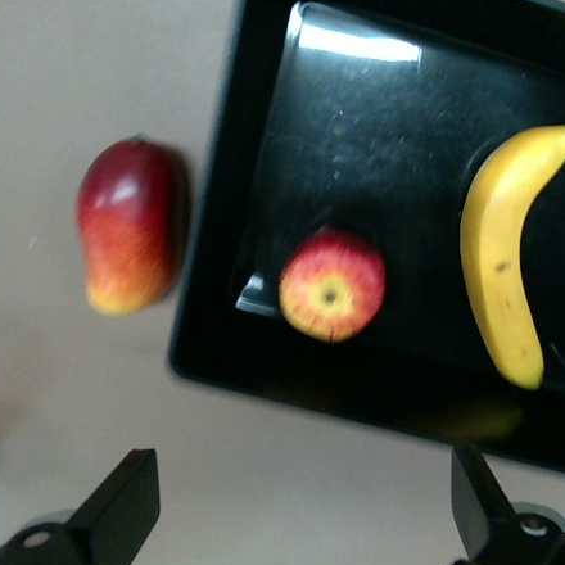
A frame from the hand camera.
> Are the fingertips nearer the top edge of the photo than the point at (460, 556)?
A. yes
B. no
A.
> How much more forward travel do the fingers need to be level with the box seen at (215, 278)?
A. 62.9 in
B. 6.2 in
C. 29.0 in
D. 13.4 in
B.
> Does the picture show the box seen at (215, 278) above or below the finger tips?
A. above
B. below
A.
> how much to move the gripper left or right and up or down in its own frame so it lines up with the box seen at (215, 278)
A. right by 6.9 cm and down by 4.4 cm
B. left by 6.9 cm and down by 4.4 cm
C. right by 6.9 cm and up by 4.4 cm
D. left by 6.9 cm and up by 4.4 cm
D.
